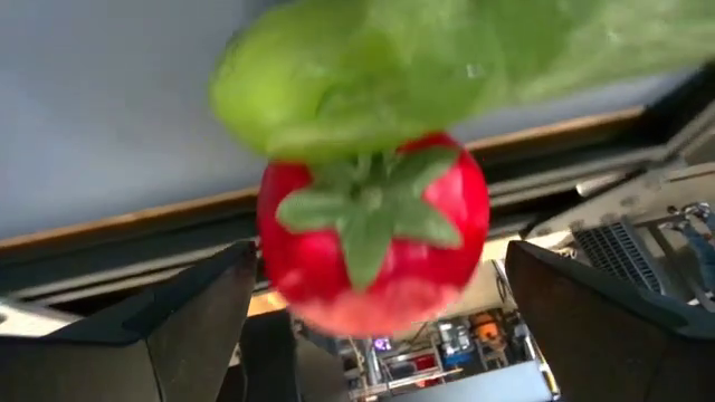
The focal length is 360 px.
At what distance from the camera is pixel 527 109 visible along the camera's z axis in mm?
156

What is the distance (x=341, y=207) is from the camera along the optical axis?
10.4 centimetres

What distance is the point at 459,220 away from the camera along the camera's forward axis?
106 millimetres

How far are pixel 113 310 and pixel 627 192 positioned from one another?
0.775ft

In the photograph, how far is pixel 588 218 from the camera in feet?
0.725

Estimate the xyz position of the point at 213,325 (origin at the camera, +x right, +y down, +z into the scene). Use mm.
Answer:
(-32, 28, 81)

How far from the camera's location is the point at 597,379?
0.073 meters

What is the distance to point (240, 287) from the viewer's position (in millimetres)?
94

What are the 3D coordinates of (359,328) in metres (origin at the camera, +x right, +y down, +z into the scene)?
(0.001, 0.039, 0.112)

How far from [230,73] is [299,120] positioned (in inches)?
0.70

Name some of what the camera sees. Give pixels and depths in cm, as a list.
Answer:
- tomato (374, 233): 10.3 cm

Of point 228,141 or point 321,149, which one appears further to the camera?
point 228,141

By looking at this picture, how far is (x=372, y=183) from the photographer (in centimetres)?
10.4

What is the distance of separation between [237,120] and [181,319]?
0.149ft

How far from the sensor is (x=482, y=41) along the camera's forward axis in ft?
0.258

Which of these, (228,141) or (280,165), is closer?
(280,165)

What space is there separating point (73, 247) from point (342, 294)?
0.144m
